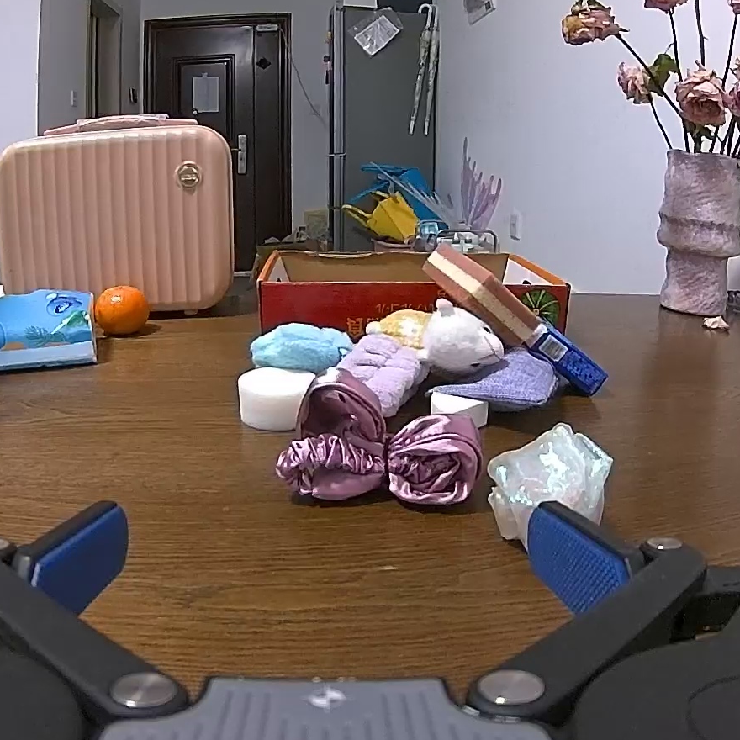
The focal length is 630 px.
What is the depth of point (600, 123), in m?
1.480
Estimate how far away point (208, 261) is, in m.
0.756
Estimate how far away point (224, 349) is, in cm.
65.3
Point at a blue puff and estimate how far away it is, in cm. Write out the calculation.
Pixel: (296, 344)
Edge pixels: (251, 342), (348, 352)
Size in the image = √((348 - 251)² + (352 - 342)²) = 98 px
Physical size ≈ 7.8 cm
Distance = focal length · physical size / size in the image = 630 · 7.8 / 98 = 50.1 cm
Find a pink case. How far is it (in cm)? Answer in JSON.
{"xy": [114, 209], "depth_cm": 72.2}
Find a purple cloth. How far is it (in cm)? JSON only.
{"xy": [510, 378], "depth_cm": 45.3}
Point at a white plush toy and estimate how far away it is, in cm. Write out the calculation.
Pixel: (460, 337)
Edge pixels: (425, 328), (492, 365)
Size in the image = √((492 - 425)² + (365 - 328)²) = 77 px
Physical size ≈ 5.8 cm
Distance = focal length · physical size / size in the image = 630 · 5.8 / 77 = 47.5 cm
